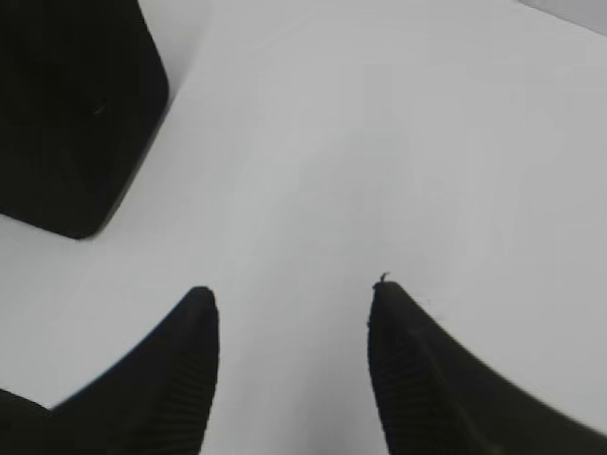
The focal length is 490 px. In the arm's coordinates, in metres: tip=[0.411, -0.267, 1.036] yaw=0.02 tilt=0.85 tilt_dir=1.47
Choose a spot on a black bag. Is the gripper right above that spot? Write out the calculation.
Black bag: at (64, 110)
Where the gripper would land: (243, 401)
Offset right in the picture ~ -0.116 m
Offset up in the picture ~ 0.154 m
Picture right, in the arm's axes = (cos(yaw), sin(yaw)) = (cos(0.02), sin(0.02)) = (1.000, 0.020)
Picture up, in the arm's axes = (-sin(yaw), cos(yaw)) = (-0.020, 1.000)
Move = offset right * picture right + offset up * picture up = -0.116 * (1.000, 0.020) + 0.154 * (-0.020, 1.000) = (-0.119, 0.152) m
Goal = tip + move = (0.411, -0.267) + (-0.119, 0.152) = (0.292, -0.115) m
Distance to move = sqrt((-0.119)**2 + 0.152**2) = 0.193 m
Lined up (within 0.02 m)? 0.193 >= 0.02, so no
